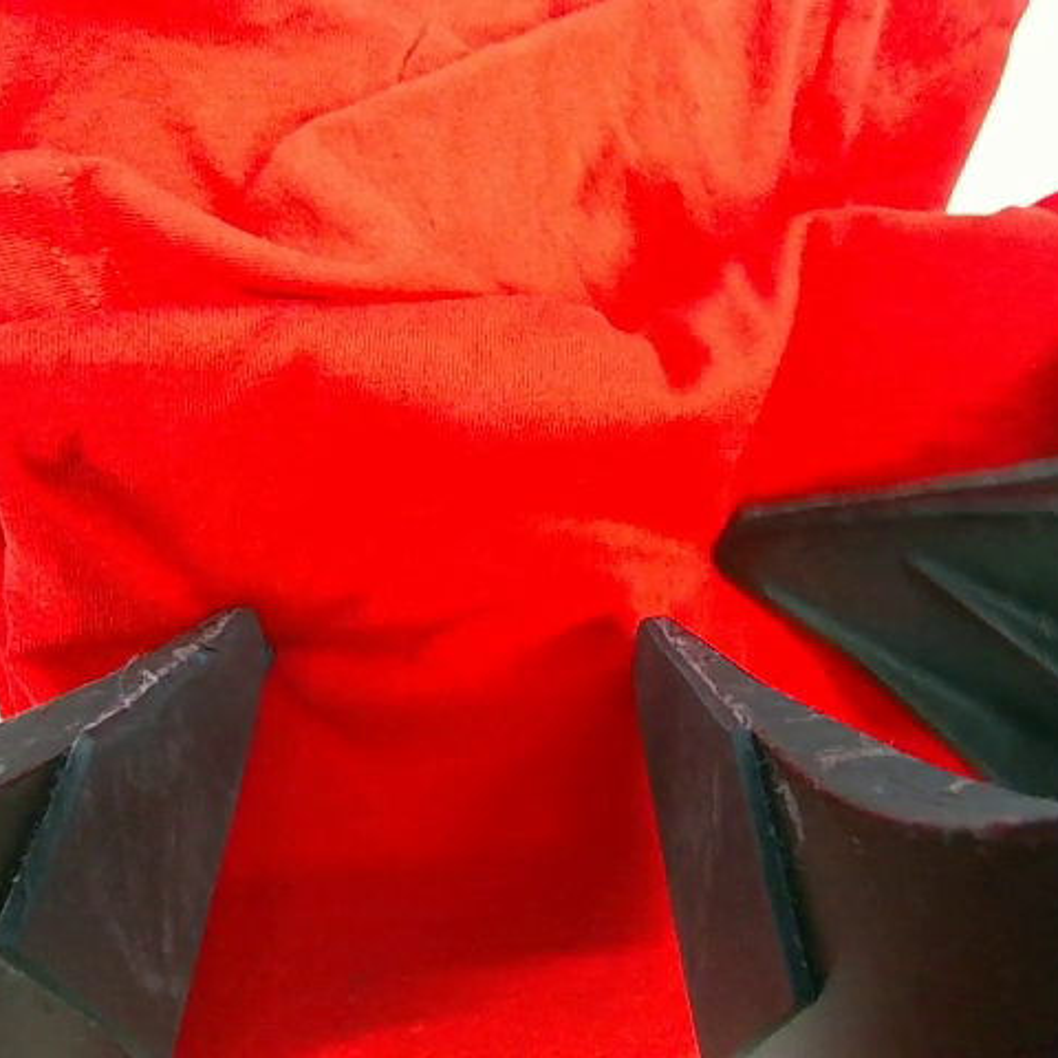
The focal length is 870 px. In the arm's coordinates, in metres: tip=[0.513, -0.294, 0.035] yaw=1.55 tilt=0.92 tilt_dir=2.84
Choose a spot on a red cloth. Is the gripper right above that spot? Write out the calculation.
Red cloth: pixel (397, 329)
Spot straight below the gripper: (441, 634)
Offset right in the image ~ -0.011 m
Offset up in the image ~ 0.050 m
Image right, in the arm's axes = (cos(yaw), sin(yaw)) = (cos(1.55), sin(1.55)) = (0.021, 1.000)
Image up, in the arm's axes = (-sin(yaw), cos(yaw)) = (-1.000, 0.021)
Move = offset right * image right + offset up * image up = -0.011 * (0.021, 1.000) + 0.050 * (-1.000, 0.021) = (-0.050, -0.010) m
Goal = tip + move = (0.513, -0.294) + (-0.050, -0.010) = (0.463, -0.304) m
Distance to move = sqrt((-0.050)**2 + (-0.010)**2) = 0.051 m
Lined up (within 0.02 m)? 0.051 >= 0.02, so no
